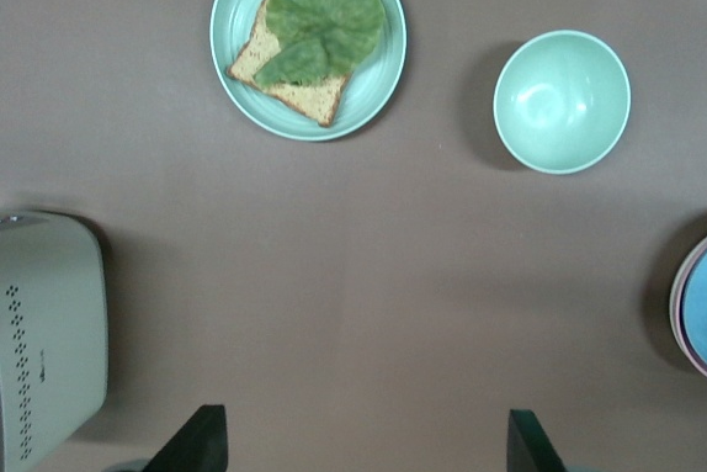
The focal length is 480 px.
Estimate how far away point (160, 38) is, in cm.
50.0
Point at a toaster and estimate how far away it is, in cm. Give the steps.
Pixel: (53, 297)
Endpoints: (54, 215), (54, 449)
Apparent size = 449 − 215 = 234 px
Physical size ≈ 24.0 cm
Distance = focal length × physical size / apparent size = 480 × 24.0 / 234 = 49.2 cm
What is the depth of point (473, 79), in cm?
50.8
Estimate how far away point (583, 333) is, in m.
0.565
